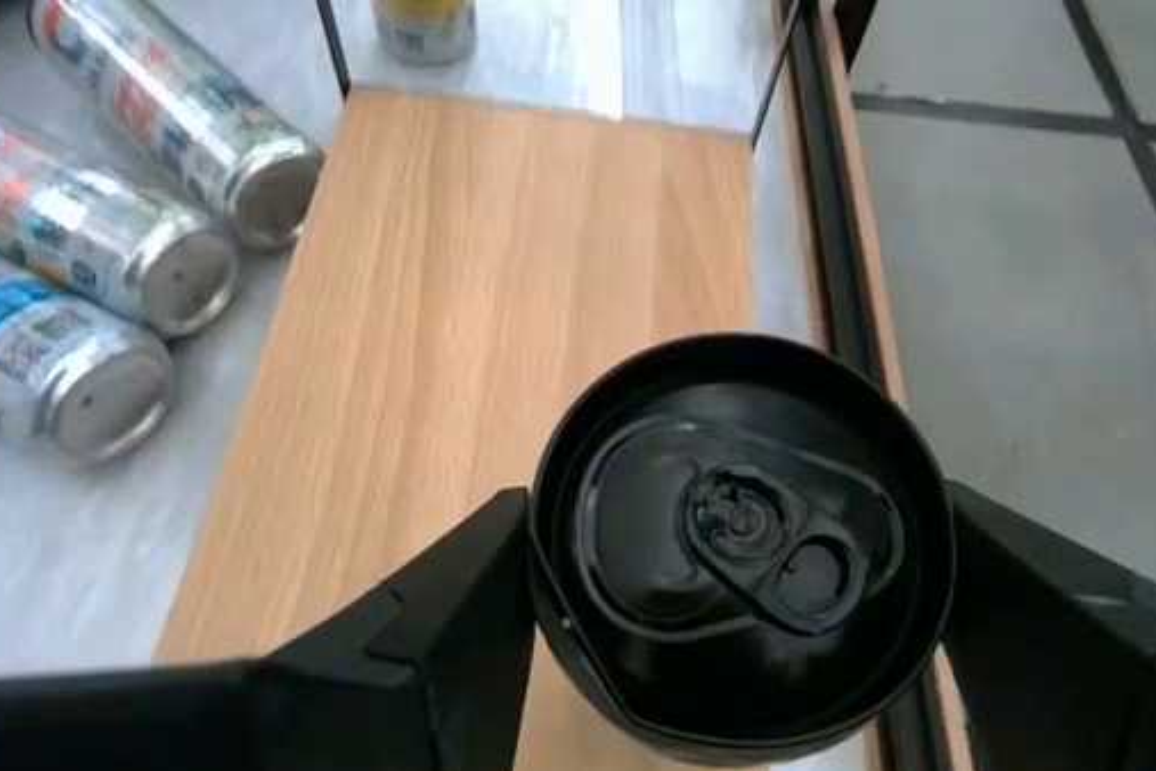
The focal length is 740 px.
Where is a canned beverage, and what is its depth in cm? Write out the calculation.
Position in the image: (137, 67)
Opposite edges: (140, 146), (217, 62)
Size in the image = sqrt((217 - 140)**2 + (146 - 62)**2) = 114 px
Real size ~ 5.1 cm
Distance = focal length * real size / size in the image = 740 * 5.1 / 114 = 33.1 cm
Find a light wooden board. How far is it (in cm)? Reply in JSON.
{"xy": [527, 242], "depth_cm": 32.3}
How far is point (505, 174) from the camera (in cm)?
34.0
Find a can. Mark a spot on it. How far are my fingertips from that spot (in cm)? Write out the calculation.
Where the fingertips would meet: at (731, 535), depth ~ 10.9 cm
Can: at (106, 236), depth ~ 28.6 cm
Forward = object depth - fingertip depth = 28.6 - 10.9 = 17.7 cm
Right of the fingertips ~ -22.6 cm
Down from the fingertips ~ -8.6 cm
Straight-line distance = sqrt(forward**2 + right**2 + down**2) = sqrt(17.7**2 + (-22.6)**2 + (-8.6)**2) = 30.0 cm
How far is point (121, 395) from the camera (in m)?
0.28
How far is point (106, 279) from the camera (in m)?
0.29
